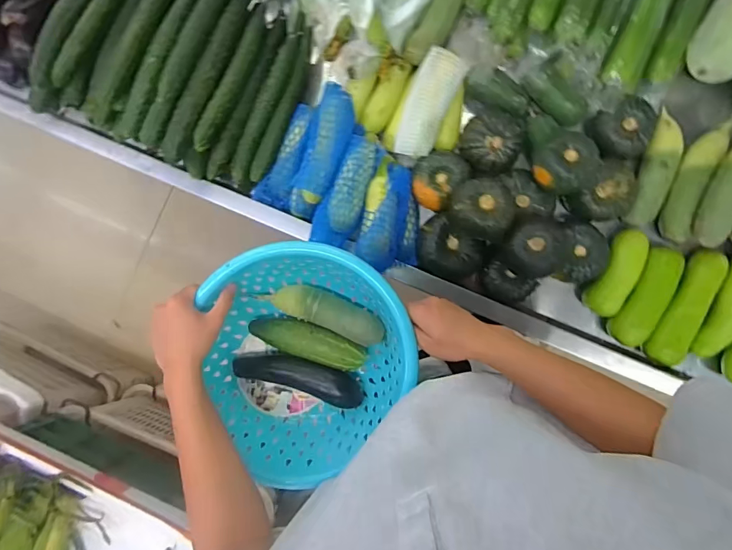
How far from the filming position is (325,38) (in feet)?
2.565

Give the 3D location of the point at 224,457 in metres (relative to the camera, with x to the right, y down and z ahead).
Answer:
(-0.162, 0.208, 0.488)

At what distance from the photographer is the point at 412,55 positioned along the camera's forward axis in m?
0.775

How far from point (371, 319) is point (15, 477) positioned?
725 mm

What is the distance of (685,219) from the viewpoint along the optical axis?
29.24 inches

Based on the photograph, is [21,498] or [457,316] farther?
[21,498]

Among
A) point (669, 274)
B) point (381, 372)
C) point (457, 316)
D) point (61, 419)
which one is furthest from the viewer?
point (61, 419)

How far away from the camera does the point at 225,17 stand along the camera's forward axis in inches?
29.66

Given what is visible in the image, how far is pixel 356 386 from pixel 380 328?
0.326 feet

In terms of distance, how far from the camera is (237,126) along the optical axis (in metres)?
0.783

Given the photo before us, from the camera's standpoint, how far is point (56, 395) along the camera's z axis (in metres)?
1.181

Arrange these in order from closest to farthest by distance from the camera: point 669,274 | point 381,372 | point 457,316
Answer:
point 457,316 < point 381,372 < point 669,274

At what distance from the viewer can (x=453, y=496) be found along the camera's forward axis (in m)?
0.308

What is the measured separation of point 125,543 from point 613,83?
1205mm

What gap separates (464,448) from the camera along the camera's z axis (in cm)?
35.9

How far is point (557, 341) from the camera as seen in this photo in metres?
0.768

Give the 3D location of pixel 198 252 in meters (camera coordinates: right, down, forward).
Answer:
(-0.705, -0.095, 1.792)

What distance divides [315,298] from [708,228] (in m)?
0.676

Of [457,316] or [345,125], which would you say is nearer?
[457,316]

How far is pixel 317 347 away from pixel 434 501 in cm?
32.7

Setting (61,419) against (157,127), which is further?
(61,419)

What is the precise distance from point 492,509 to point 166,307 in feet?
1.374

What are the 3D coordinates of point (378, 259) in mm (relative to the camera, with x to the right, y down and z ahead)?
(22, -27, 754)
